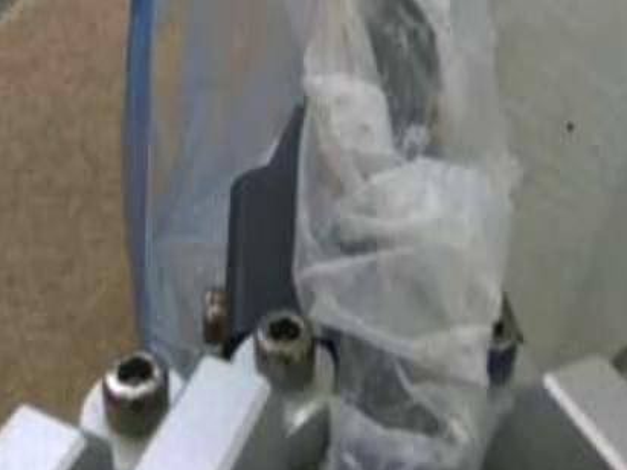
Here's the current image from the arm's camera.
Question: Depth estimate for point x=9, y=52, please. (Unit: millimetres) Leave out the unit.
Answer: 471

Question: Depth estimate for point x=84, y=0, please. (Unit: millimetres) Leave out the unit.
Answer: 500

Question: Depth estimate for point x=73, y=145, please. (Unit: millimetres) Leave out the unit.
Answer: 453

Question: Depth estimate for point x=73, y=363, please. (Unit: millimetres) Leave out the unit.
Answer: 401

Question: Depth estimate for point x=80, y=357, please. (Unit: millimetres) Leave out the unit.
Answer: 403

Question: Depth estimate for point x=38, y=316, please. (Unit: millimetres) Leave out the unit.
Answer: 408

